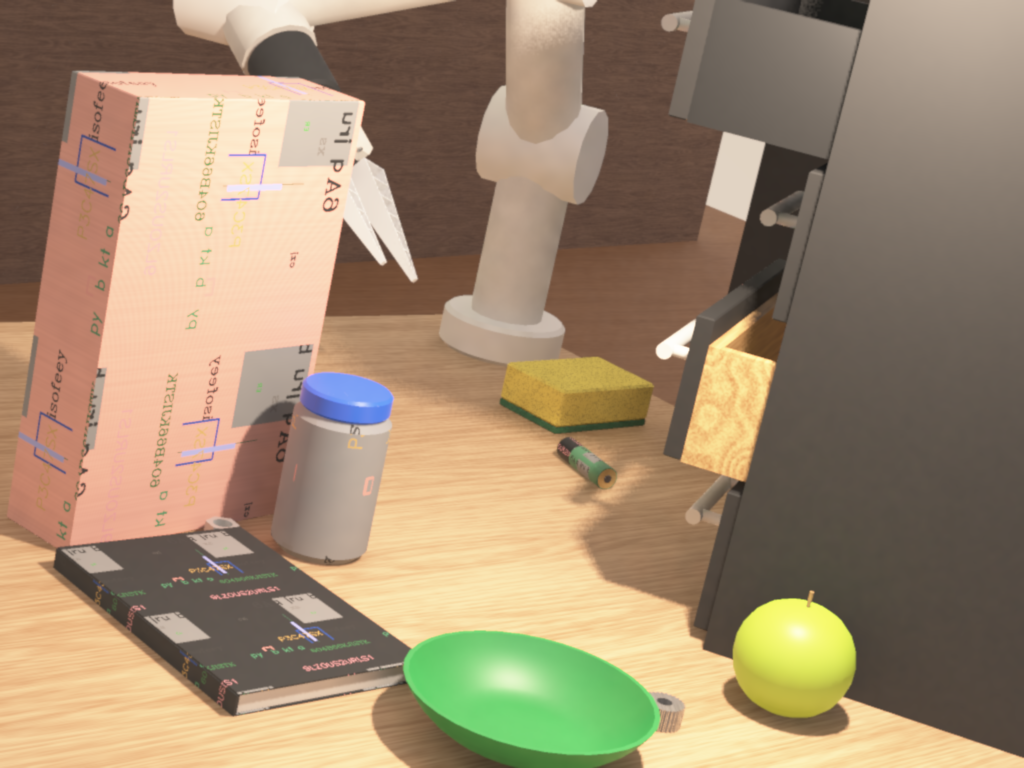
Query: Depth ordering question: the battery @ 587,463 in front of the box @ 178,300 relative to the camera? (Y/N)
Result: N
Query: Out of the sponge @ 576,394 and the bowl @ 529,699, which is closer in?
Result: bowl
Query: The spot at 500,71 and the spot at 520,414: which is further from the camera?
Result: spot at 500,71
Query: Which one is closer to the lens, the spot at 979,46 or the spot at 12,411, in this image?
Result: spot at 979,46
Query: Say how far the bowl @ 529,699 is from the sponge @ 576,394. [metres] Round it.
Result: 0.5
